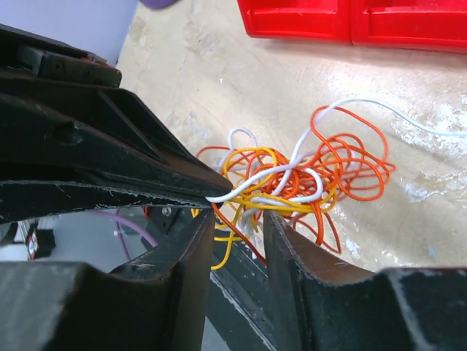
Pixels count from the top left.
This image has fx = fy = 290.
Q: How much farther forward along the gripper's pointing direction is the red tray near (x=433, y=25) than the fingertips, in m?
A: 0.126 m
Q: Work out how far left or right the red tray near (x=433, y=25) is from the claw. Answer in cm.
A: right: 13.5 cm
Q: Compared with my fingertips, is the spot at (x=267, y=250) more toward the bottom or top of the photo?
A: bottom
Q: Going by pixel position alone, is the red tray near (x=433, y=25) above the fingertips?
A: yes
